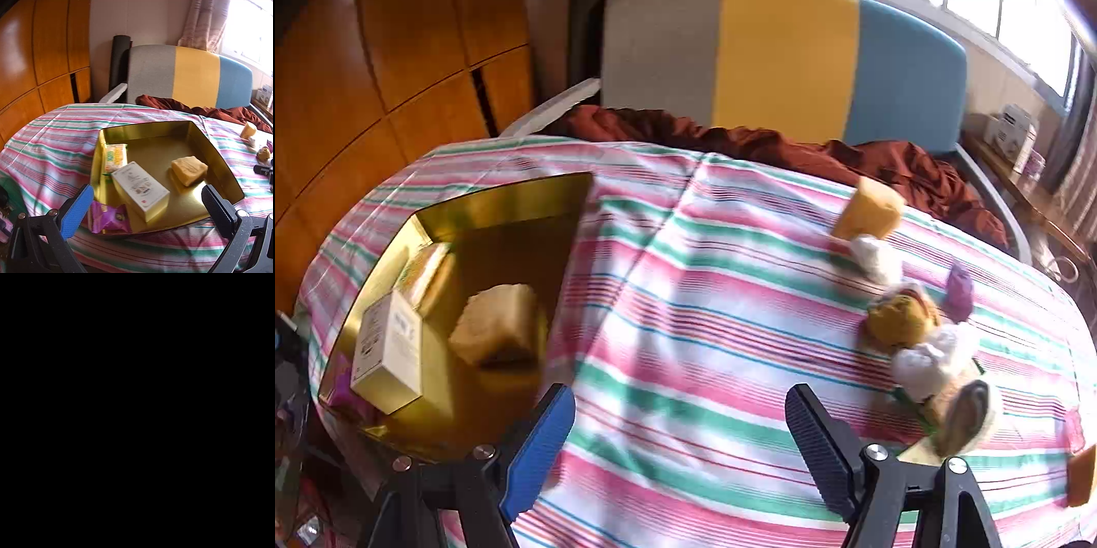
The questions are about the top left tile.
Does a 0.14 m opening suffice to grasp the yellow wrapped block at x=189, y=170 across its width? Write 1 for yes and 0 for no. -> 1
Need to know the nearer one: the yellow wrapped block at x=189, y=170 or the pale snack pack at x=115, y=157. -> the yellow wrapped block
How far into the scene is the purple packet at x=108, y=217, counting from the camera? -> 0.172 m
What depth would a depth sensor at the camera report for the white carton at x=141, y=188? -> 0.198 m
